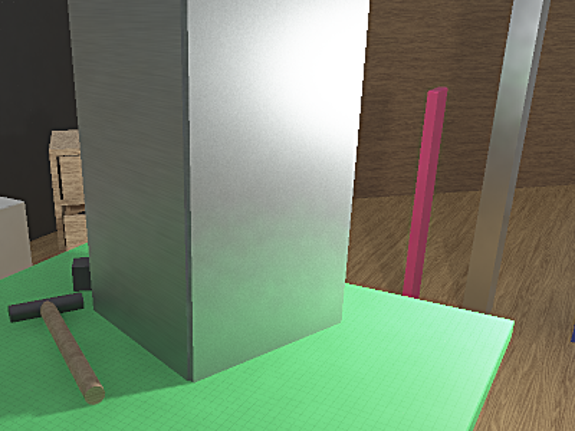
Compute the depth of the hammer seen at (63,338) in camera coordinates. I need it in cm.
79.4cm

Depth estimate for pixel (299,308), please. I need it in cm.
86.2cm

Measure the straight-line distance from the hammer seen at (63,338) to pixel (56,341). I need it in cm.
1.6cm

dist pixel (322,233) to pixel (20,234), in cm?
157.2cm

